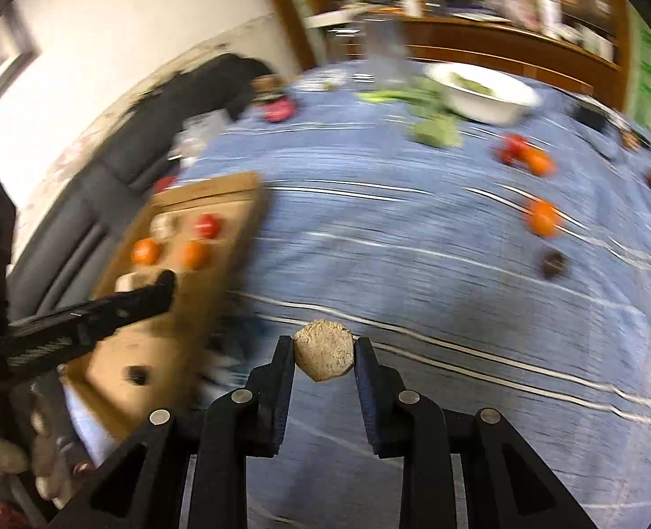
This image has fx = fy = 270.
What's the z-distance of pixel (132, 391) from the camera?
Approx. 0.205m
between pixel (476, 87) and the pale tan rough-skinned round fruit at pixel (323, 355) which is further from camera
Pixel (476, 87)
What is the depth value of the open blue checked tablecloth at pixel (415, 242)?
Approx. 0.221m
Compute the depth difference, pixel (313, 70) minus pixel (112, 293).
Approx. 0.290m
Compare the depth of pixel (109, 362) and pixel (458, 118); which is closer to the camera?
Pixel (109, 362)
How long would a straight line from the open blue checked tablecloth at pixel (415, 242) to the pale tan rough-skinned round fruit at pixel (323, 355) be?
Approx. 0.145m
